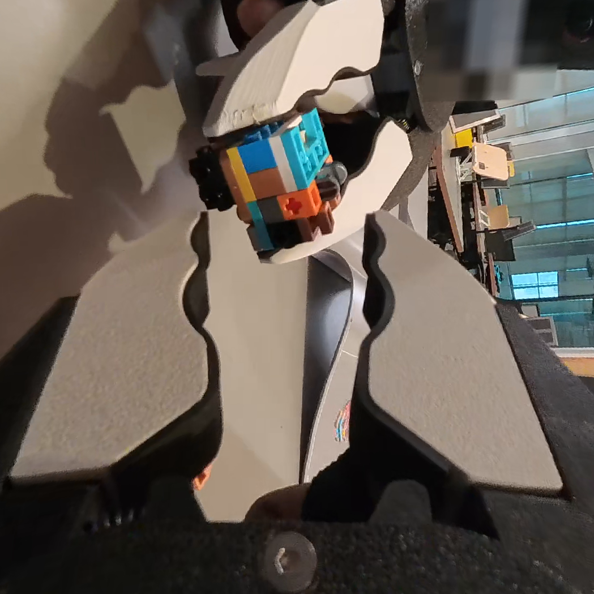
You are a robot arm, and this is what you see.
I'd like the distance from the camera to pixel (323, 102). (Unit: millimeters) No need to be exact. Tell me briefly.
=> It's about 193 millimetres away.
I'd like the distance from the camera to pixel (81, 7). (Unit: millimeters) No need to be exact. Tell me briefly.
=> It's about 169 millimetres away.
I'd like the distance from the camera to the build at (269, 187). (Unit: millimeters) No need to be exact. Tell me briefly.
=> It's about 128 millimetres away.
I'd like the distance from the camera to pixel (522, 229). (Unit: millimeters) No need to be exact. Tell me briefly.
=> It's about 4389 millimetres away.
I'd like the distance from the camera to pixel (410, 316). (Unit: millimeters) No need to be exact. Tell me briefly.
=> It's about 91 millimetres away.
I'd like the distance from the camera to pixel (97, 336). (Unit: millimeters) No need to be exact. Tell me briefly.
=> It's about 84 millimetres away.
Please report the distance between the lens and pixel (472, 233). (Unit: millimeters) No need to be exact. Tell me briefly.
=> It's 4710 millimetres away.
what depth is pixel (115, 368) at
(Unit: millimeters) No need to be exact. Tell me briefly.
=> 78 millimetres from the camera.
